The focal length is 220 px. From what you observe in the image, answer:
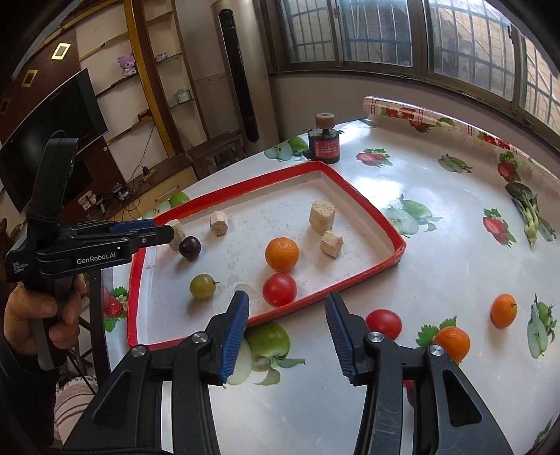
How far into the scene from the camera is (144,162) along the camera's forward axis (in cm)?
163.0

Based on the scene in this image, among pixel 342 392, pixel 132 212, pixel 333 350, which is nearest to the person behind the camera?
pixel 342 392

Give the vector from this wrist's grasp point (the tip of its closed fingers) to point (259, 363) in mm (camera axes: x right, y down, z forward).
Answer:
(-24, 70, 37)

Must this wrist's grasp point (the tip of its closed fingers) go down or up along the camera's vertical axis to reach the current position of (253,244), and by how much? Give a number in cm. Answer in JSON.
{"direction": "up", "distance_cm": 3.2}

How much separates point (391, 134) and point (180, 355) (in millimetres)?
585

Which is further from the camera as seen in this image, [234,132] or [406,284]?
[234,132]

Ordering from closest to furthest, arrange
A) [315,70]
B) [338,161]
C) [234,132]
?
1. [338,161]
2. [315,70]
3. [234,132]

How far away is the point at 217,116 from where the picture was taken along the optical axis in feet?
5.938

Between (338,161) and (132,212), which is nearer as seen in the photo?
(338,161)

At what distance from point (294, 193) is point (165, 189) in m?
1.613

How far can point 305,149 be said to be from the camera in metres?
0.412

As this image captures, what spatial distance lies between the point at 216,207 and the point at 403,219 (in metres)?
0.270

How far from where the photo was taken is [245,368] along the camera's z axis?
163mm

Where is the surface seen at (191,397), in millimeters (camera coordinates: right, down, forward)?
(-28, 46, 46)

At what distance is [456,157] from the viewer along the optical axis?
359mm

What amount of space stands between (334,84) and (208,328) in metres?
1.720

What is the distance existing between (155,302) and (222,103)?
7.084 ft

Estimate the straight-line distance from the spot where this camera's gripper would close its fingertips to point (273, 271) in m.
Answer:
0.102

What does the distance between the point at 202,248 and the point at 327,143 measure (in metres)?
0.268

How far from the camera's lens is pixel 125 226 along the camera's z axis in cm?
18.9

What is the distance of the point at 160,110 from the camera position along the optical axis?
1398 mm

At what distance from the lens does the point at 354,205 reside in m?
0.273

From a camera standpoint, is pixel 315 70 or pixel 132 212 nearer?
pixel 315 70

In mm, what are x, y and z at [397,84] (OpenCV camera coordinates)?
(674, -940, 910)

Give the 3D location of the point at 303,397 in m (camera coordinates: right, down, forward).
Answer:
(0.014, 0.126, 0.140)

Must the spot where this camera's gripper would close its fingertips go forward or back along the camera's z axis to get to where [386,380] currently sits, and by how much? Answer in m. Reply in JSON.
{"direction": "back", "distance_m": 0.075}

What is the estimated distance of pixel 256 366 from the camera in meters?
0.164
